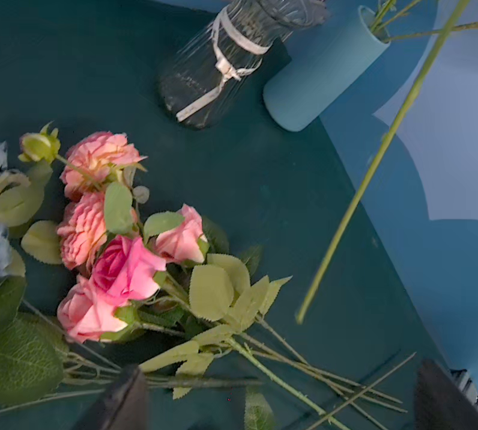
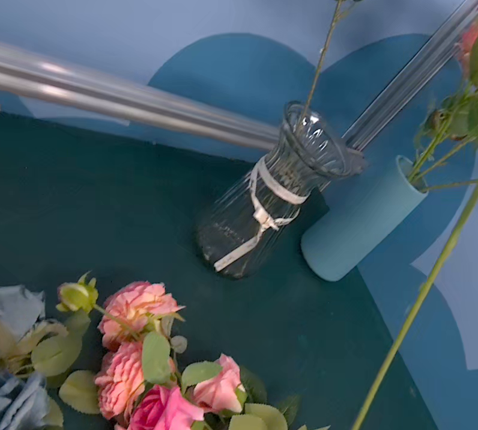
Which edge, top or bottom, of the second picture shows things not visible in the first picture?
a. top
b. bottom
a

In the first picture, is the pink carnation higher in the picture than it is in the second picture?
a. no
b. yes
b

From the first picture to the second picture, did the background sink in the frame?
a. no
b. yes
b

